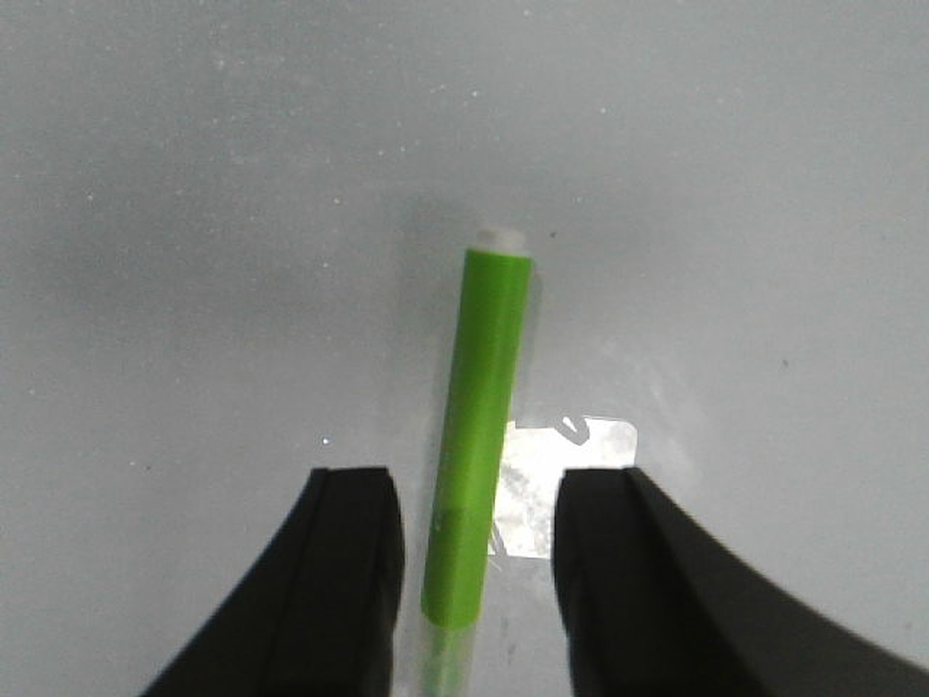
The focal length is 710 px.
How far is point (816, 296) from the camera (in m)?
0.180
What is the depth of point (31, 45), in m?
0.166
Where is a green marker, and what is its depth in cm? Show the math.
Pixel: (498, 267)
Opposite edges: (441, 459), (498, 468)
Size in the image = sqrt((498 - 441)^2 + (468 - 459)^2) = 58 px
Real size ≈ 1.4 cm
Depth = focal length * real size / size in the image = 710 * 1.4 / 58 = 17.1 cm
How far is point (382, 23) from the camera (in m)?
0.168
